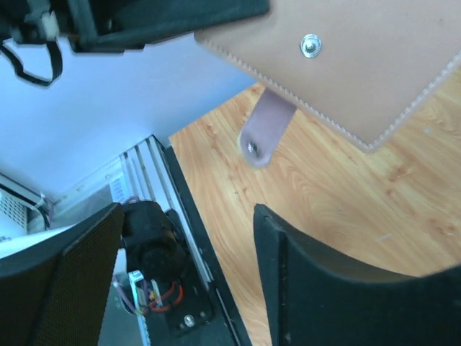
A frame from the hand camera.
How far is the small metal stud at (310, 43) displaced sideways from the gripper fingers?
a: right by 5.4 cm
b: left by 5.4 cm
a
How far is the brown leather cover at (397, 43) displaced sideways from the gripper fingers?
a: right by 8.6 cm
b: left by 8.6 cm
a
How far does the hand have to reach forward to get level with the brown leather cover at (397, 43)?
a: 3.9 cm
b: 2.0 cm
a
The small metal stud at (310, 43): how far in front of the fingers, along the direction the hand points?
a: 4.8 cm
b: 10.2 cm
a
